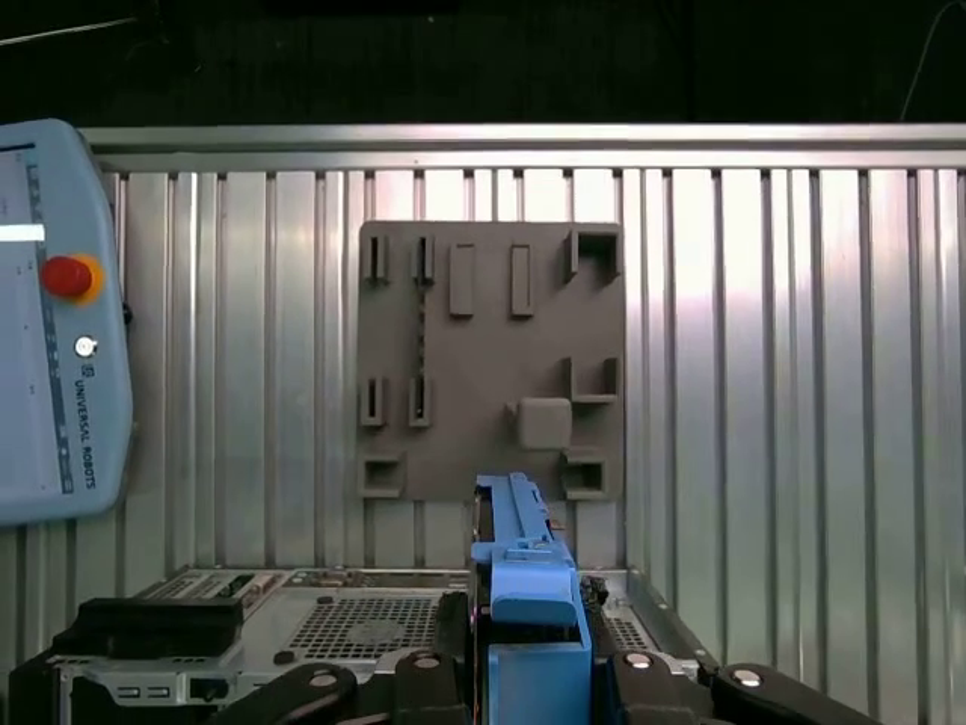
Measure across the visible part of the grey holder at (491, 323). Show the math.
Physical size ≈ 19.9 cm
Edge pixels: (358, 360), (622, 360)
Size in the image = 622 - 358 = 264 px
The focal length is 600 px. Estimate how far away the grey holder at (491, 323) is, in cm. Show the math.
Distance = focal length × physical size / size in the image = 600 × 19.9 / 264 = 45.2 cm
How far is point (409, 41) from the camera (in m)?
1.301
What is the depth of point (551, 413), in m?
0.326
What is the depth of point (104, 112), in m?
1.300
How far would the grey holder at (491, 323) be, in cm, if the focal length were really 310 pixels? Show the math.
Distance = focal length × physical size / size in the image = 310 × 19.9 / 264 = 23.4 cm
